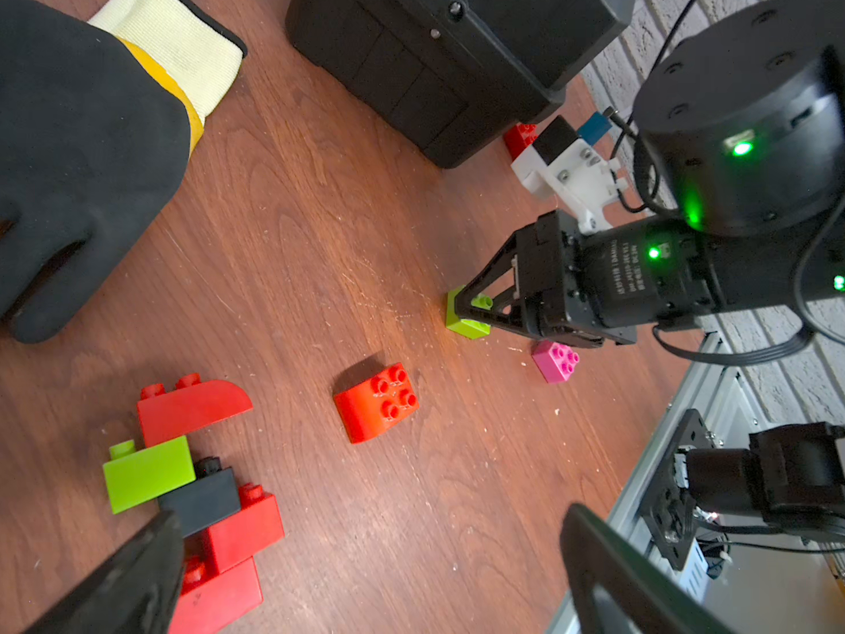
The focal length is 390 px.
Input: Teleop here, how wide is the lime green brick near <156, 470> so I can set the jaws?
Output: Approx. 1.9 centimeters.
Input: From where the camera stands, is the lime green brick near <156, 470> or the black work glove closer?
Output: The lime green brick.
